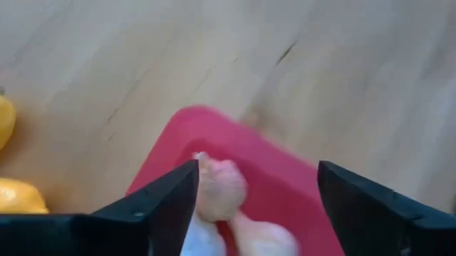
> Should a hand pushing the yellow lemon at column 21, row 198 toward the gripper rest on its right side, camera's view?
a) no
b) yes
a
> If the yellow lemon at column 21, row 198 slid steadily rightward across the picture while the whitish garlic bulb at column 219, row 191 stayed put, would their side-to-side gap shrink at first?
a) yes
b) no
a
